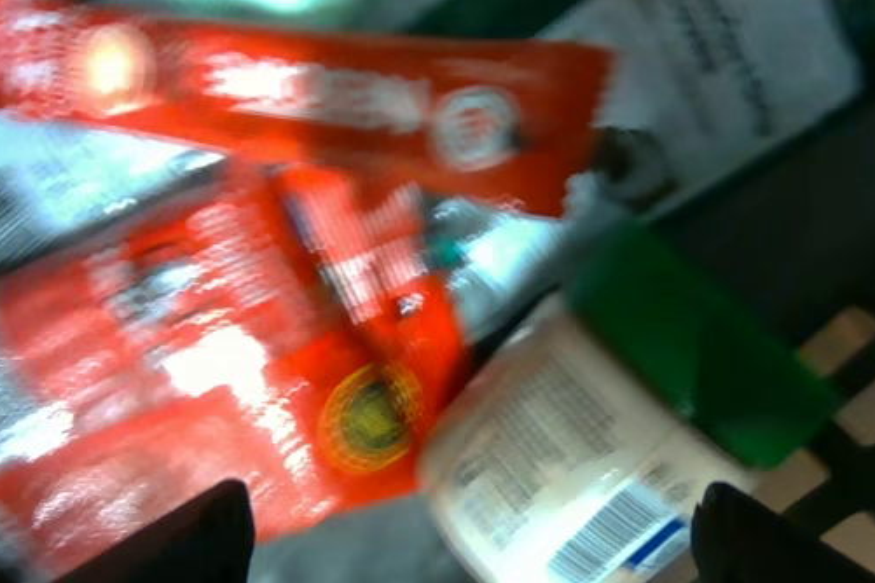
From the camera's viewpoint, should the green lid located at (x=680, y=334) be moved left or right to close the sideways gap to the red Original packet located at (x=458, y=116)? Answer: left
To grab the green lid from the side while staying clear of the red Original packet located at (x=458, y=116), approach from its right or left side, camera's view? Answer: right
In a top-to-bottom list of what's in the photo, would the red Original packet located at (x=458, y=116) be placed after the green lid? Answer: no
